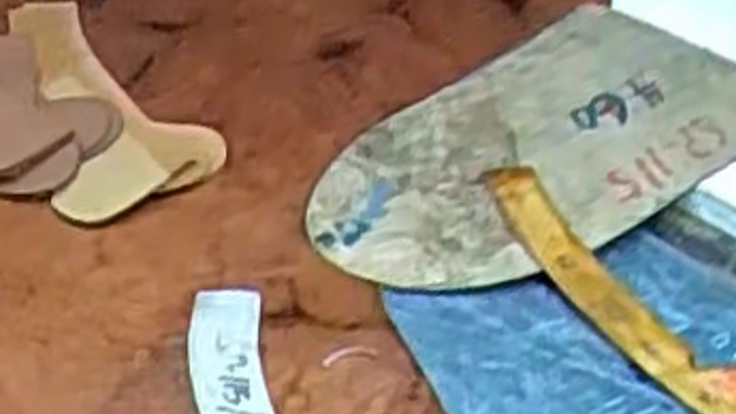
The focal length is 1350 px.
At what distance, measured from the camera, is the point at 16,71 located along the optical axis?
738mm

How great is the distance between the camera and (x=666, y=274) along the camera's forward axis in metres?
0.677

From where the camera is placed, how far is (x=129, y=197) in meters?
0.669

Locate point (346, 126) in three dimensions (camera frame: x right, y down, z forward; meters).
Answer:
(-0.012, -0.044, 0.757)

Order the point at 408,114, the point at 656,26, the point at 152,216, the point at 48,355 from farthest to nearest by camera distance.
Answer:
the point at 656,26 → the point at 408,114 → the point at 152,216 → the point at 48,355

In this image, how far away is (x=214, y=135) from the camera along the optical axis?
0.725 meters

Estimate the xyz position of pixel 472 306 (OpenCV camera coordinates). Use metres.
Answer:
(0.049, 0.047, 0.649)

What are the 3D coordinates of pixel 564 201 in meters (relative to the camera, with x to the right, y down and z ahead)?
(0.099, -0.002, 0.701)

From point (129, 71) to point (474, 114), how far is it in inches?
8.56

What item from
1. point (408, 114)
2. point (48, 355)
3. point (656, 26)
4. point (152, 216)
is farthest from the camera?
point (656, 26)

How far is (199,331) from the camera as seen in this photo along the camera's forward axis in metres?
0.612

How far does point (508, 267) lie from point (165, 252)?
16.8cm

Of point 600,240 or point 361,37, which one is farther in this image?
point 361,37

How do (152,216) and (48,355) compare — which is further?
(152,216)

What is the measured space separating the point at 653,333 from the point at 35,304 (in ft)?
0.948

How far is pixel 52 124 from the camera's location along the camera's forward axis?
707mm

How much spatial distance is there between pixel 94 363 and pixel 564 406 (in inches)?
8.28

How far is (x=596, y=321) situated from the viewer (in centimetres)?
64.7

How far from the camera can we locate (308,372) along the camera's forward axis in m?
0.603

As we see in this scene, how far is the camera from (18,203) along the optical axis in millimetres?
669

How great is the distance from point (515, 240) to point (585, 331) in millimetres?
63

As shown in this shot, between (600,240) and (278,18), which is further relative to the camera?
(278,18)

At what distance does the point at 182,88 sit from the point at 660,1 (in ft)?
0.988
